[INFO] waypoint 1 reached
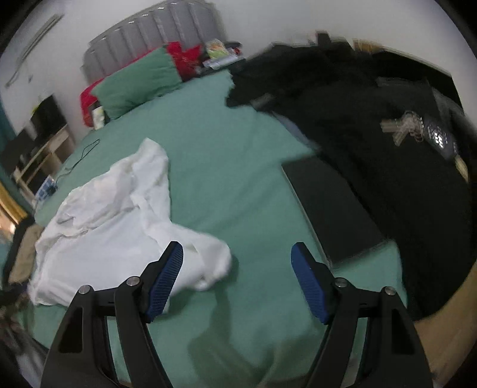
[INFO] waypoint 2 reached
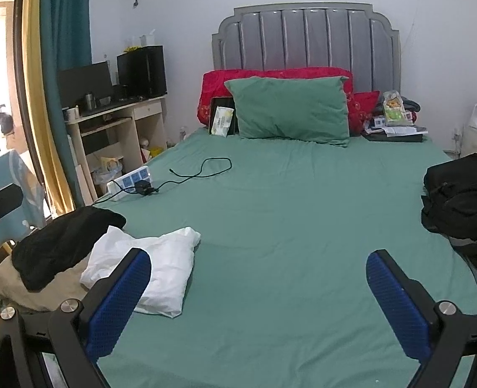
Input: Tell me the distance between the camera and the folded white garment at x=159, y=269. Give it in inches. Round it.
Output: 19
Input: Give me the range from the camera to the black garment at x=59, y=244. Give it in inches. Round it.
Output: 21
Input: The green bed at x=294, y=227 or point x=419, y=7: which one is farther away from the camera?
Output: point x=419, y=7
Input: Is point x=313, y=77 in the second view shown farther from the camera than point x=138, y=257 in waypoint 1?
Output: Yes
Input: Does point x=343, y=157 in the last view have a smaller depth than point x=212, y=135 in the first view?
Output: No
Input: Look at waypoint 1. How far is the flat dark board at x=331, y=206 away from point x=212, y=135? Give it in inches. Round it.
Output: 11
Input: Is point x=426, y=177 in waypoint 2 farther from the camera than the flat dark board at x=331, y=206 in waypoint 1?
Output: Yes
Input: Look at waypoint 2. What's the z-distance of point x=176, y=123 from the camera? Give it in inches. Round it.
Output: 90
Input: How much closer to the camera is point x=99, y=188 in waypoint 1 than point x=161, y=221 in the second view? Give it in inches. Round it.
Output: 18
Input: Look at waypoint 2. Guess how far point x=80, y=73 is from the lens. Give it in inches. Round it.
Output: 63
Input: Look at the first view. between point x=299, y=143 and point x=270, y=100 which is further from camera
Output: point x=270, y=100
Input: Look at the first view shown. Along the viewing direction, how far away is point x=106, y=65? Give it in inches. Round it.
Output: 44
